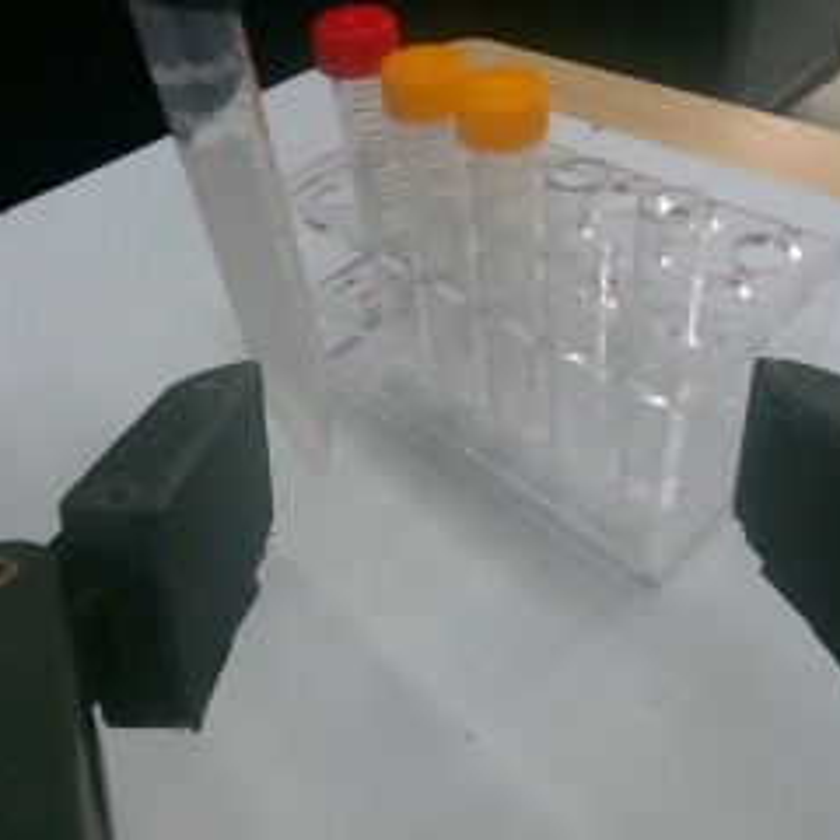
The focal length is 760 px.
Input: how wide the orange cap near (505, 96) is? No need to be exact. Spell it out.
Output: Two centimetres
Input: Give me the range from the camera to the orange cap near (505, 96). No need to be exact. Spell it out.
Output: Sixteen centimetres
